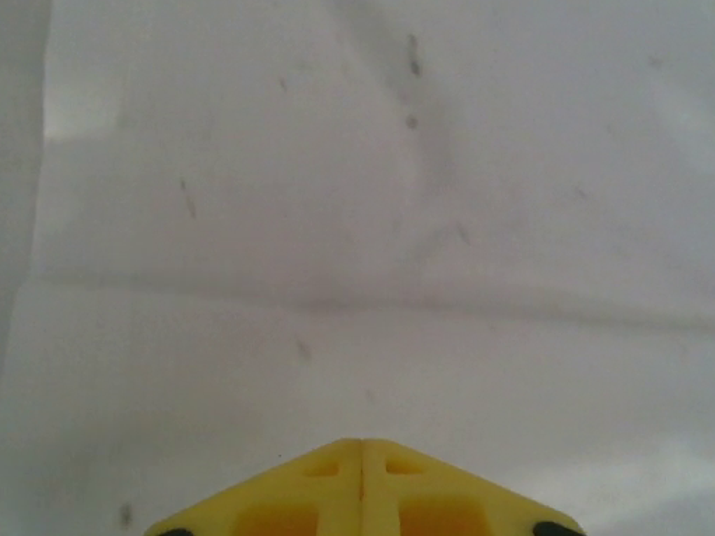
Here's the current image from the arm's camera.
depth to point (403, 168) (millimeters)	139
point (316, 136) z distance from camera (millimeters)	132
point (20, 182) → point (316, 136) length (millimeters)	65
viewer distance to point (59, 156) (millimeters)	116
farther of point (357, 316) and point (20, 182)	point (357, 316)
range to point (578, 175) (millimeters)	155
